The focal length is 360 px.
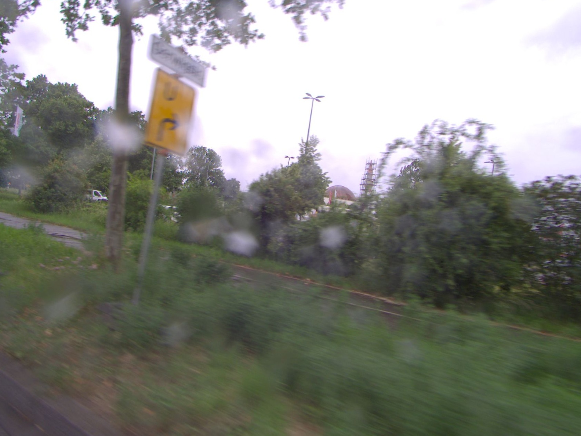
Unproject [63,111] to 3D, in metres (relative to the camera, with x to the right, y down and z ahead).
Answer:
(-40.04, -18.02, 63.54)

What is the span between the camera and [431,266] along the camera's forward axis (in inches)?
304

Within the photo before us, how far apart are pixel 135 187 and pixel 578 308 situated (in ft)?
53.6

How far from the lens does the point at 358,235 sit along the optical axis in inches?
451

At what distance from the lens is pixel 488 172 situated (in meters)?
8.64

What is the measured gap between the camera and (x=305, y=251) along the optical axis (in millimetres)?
11100

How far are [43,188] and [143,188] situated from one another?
25.2 feet

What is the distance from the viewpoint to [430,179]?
8.52 metres

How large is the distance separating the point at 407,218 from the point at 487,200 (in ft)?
5.55

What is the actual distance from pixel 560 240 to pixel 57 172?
79.3 feet

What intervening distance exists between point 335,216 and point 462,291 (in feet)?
14.3

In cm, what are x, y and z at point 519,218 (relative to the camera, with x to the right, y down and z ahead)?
(478, 2, 768)

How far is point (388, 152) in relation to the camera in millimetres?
7987

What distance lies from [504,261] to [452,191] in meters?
1.76

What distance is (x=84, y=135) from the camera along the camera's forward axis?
6693cm

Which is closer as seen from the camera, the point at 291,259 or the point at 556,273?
the point at 556,273

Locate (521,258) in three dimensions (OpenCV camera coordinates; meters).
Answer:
(5.68, 0.97, 9.02)

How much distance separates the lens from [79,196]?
22.0m

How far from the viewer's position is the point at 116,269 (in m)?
5.35

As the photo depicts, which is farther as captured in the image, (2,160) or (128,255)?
(2,160)

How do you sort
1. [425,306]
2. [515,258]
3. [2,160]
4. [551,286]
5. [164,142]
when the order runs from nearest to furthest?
[164,142]
[425,306]
[515,258]
[551,286]
[2,160]

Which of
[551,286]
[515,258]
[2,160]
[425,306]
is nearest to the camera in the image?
[425,306]

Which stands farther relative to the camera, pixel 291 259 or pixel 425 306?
pixel 291 259
